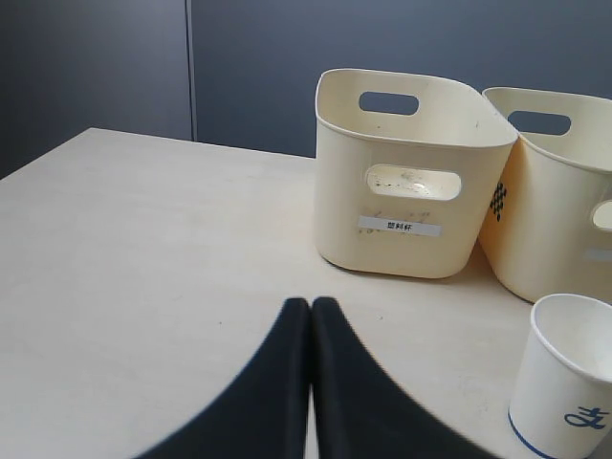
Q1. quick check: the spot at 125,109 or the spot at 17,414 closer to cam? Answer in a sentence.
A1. I'd say the spot at 17,414.

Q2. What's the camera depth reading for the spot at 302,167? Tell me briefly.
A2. Roughly 27.4 in from the viewpoint.

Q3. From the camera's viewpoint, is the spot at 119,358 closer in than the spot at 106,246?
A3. Yes.

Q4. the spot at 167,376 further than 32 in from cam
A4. No.

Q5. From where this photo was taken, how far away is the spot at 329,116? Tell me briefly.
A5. Depth: 23.4 in.

